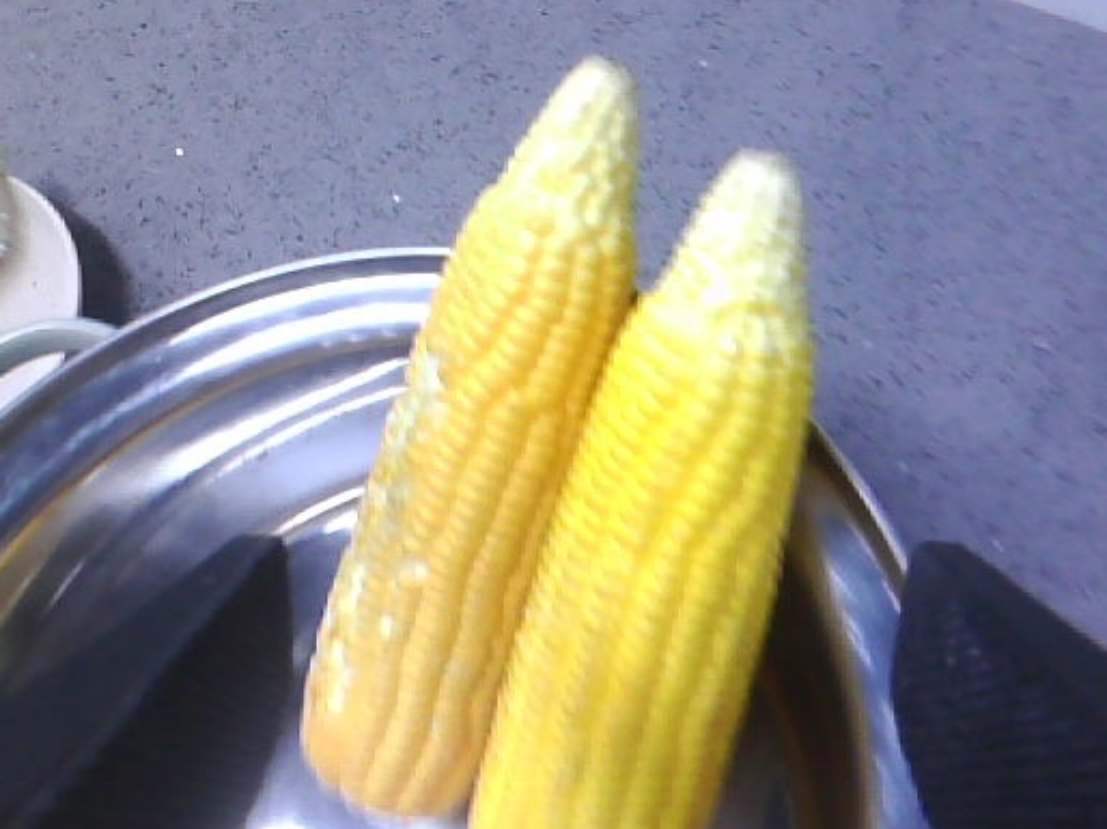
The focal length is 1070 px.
the corn cob at <533, 298> length estimate ... 16.3 cm
the white plate at <22, 287> depth from viewpoint ... 45.0 cm
distance between the corn cob at <533, 298> and the white plate at <22, 287> ... 33.1 cm
